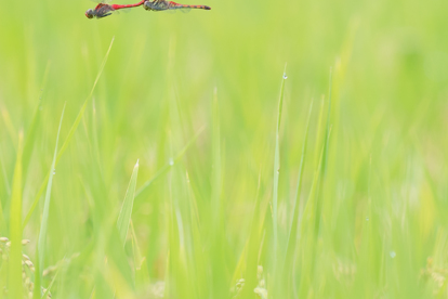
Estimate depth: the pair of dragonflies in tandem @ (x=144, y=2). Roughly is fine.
69 cm.

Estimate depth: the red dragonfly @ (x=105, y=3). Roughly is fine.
68 cm.

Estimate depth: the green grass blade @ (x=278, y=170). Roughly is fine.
67 cm.

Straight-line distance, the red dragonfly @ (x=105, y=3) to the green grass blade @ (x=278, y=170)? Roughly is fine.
13 cm.

